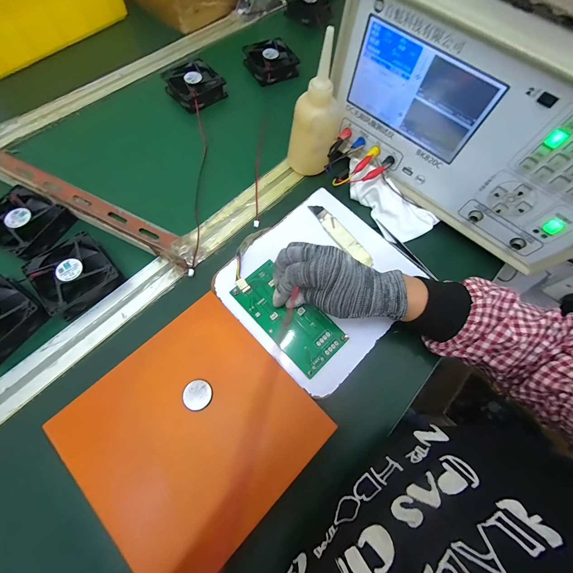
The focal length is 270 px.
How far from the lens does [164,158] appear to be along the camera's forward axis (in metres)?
0.477

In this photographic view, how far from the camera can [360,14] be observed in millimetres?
286

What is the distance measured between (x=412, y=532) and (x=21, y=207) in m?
0.520

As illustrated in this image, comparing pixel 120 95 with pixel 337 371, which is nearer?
pixel 337 371

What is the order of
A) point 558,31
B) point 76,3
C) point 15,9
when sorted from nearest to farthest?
1. point 558,31
2. point 15,9
3. point 76,3

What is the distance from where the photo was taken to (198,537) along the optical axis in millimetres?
232

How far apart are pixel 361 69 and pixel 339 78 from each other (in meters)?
0.033

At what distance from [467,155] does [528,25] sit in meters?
0.166

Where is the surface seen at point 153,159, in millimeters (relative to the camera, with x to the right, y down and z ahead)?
(-232, -222, 472)

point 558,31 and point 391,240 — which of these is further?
point 391,240

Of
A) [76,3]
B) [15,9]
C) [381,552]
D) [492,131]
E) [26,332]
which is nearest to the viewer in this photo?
[381,552]

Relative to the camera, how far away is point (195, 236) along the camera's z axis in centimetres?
35.7

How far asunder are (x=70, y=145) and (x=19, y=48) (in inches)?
8.01

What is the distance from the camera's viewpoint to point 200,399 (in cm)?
27.1

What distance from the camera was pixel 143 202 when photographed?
45.4 cm

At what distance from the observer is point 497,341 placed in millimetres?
269

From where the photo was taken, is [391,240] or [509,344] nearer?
[509,344]

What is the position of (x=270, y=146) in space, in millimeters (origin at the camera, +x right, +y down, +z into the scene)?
(-32, -281, 545)

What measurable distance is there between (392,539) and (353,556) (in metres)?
0.031

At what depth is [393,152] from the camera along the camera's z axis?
36.7 cm

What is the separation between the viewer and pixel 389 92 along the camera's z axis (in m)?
0.320

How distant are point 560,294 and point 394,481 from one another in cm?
49.8

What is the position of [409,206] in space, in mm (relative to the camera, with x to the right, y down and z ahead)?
(176, -114, 387)
